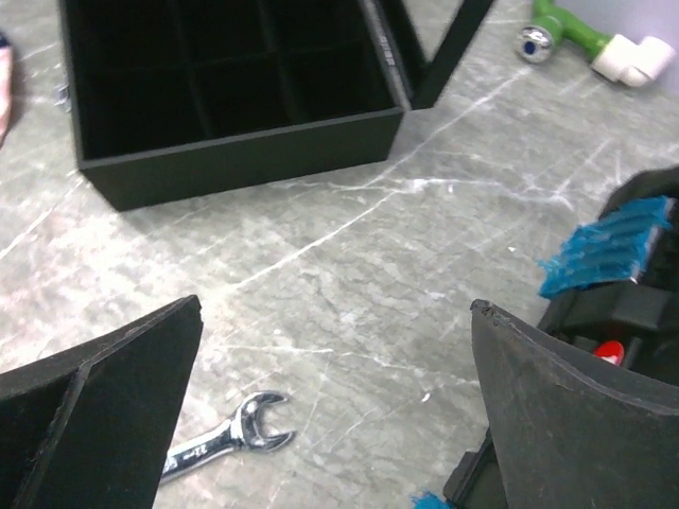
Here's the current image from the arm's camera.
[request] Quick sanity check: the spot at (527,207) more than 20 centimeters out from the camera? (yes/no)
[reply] Yes
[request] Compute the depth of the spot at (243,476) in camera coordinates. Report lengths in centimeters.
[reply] 34 centimeters
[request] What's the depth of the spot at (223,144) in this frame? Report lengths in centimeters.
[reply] 33 centimeters
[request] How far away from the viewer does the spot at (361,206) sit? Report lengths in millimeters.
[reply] 410 millimeters
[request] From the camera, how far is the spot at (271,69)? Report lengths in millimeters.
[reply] 383 millimeters
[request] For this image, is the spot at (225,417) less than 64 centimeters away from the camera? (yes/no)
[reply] Yes
